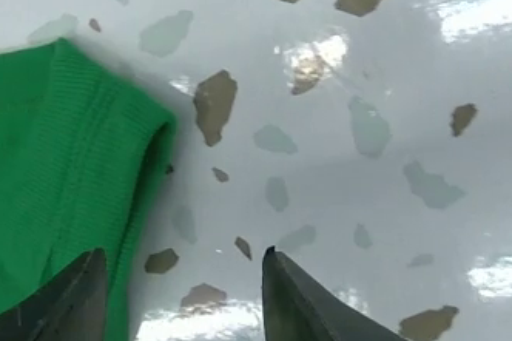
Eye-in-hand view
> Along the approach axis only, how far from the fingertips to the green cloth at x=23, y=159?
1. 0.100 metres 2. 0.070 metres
2
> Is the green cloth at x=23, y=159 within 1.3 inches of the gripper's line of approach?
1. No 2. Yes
1
